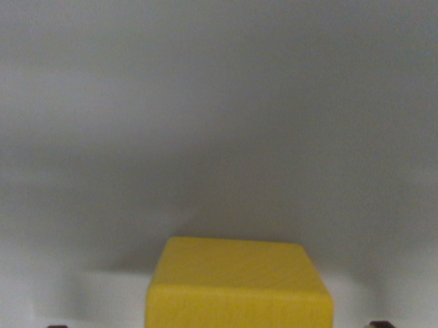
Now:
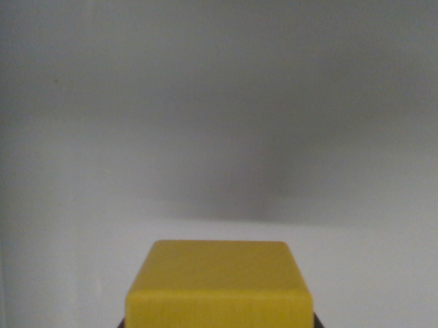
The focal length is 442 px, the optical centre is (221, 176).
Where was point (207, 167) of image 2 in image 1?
[191, 137]
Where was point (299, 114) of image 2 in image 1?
[329, 57]
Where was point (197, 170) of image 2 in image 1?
[176, 141]
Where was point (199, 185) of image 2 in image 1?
[179, 164]
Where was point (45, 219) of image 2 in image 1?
out of view
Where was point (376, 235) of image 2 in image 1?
out of view
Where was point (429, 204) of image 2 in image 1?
out of view
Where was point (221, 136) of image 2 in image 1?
[213, 90]
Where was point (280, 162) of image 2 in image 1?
[298, 130]
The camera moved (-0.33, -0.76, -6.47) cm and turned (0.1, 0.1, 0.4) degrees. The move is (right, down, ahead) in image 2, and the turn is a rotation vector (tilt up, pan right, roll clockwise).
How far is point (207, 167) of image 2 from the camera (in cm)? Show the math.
Match in image 1: (191, 137)
Lens distortion: small
Corrected for the turn = (191, 137) rotated by (-0.1, -0.1, -0.4) degrees = (190, 138)
Disparity in y = 138 − 167 = -29 px
Pixels from centre = 138 − 176 = -38 px
Depth = (focal length × move down − pixels from centre × move ahead) / disparity = (442 × (-0.76) − (-38) × (-6.47)) / (-29) = (-335.92 − 245.86) / (-29) = -581.78 / (-29) = 20.1 cm
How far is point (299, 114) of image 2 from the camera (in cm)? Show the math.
Match in image 1: (329, 57)
Lens distortion: small
Corrected for the turn = (329, 57) rotated by (-0.1, -0.1, -0.4) degrees = (327, 57)
Disparity in y = 57 − 114 = -57 px
Pixels from centre = 57 − 176 = -119 px
Depth = (focal length × move down − pixels from centre × move ahead) / disparity = (442 × (-0.76) − (-119) × (-6.47)) / (-57) = (-335.92 − 769.93) / (-57) = -1105.85 / (-57) = 19.4 cm
